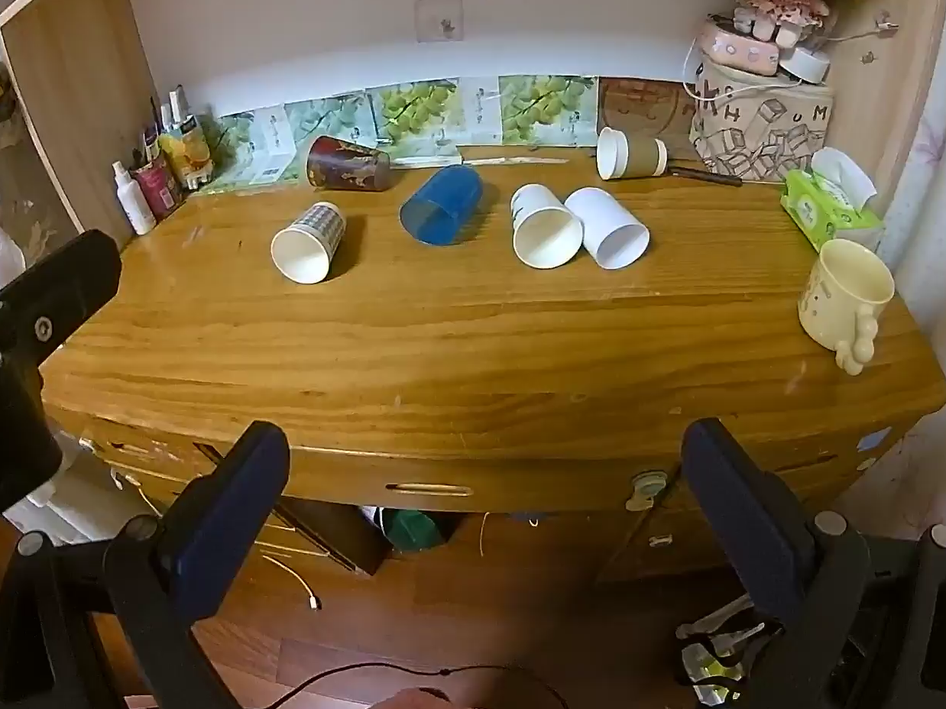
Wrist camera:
**Question:** From this view, does the glossy blue plastic tumbler appear wider than 0.1 m?
**Answer:** no

**Question:** Could you check if the green tissue pack is to the left or right of the dark red printed cup seen at [333, 163] in this image?
**Answer:** right

**Question:** which way does the glossy blue plastic tumbler need to move to get to the green tissue pack? left or right?
**Answer:** right

**Question:** Would a person carrying the green tissue pack over to the plain white cup seen at [545, 228] have to move it toward the right or the left side of the photo?
**Answer:** left

